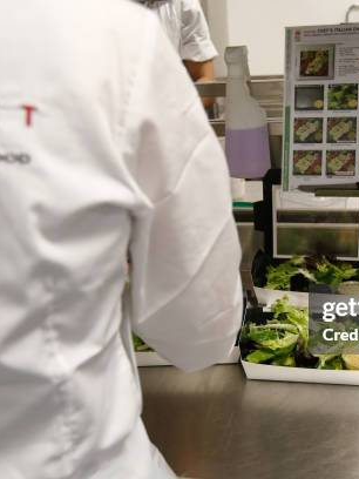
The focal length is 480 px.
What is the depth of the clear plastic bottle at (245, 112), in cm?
114.4
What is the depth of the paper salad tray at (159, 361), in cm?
100.1
